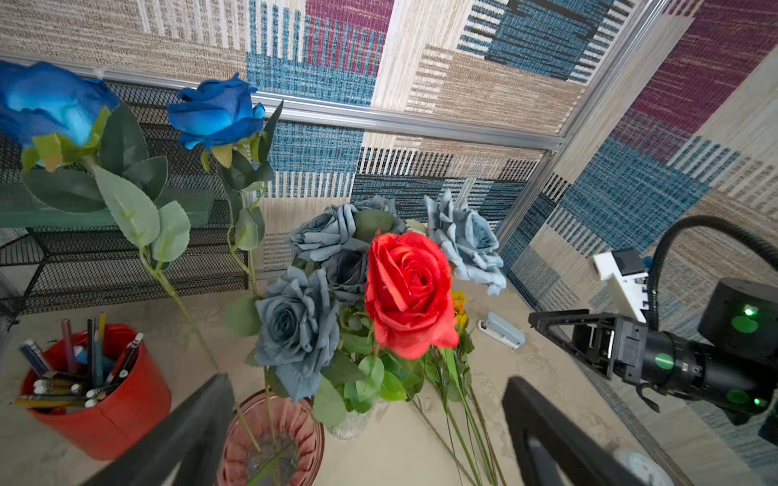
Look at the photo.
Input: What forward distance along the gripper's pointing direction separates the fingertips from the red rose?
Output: 85 millimetres
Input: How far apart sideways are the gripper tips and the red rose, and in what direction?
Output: 22 millimetres right
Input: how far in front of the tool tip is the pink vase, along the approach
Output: 111 millimetres
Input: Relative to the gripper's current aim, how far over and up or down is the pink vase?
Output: 84 millimetres left; 216 millimetres down
